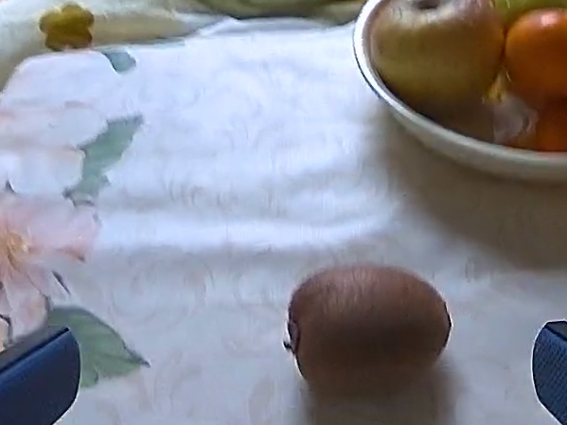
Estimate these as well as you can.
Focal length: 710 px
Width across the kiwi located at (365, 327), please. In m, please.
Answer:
It's about 0.062 metres across.
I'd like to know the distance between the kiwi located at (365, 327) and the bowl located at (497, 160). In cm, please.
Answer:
~10.8 centimetres
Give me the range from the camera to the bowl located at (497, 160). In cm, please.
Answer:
31.2 centimetres.
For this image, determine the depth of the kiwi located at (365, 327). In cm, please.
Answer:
Roughly 25.0 centimetres.
